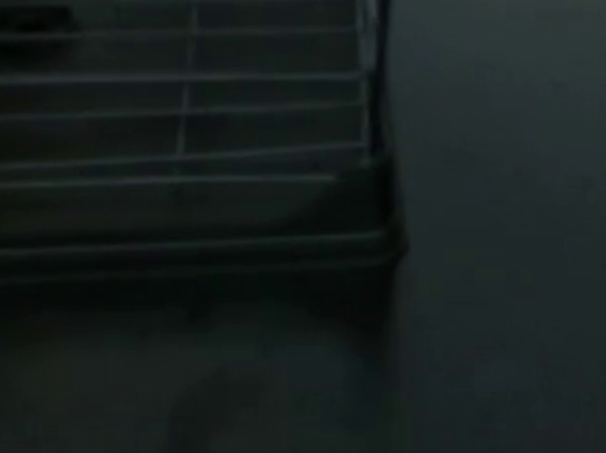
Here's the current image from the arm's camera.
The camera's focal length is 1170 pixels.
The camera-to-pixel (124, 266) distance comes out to 0.436 m.
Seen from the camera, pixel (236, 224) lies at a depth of 0.444 m.
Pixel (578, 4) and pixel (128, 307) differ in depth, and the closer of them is pixel (128, 307).
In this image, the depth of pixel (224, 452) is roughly 0.371 m.
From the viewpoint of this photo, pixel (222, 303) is 0.422 m away.
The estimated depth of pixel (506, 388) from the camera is 0.390 m.
